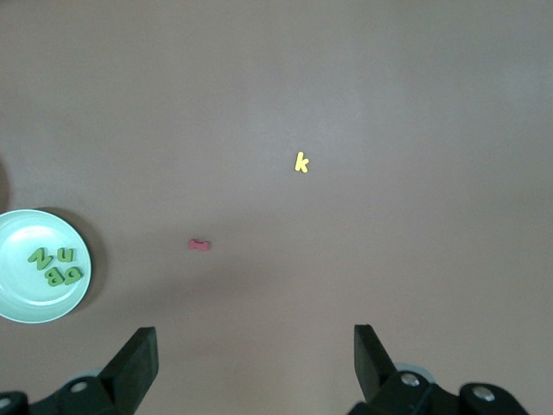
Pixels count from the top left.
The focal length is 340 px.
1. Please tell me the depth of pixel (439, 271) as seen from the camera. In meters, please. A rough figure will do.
Around 0.64 meters.
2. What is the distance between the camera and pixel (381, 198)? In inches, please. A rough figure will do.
Around 24 inches.
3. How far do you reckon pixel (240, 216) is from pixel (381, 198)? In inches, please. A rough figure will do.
Around 10 inches.
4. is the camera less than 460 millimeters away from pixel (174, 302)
No.
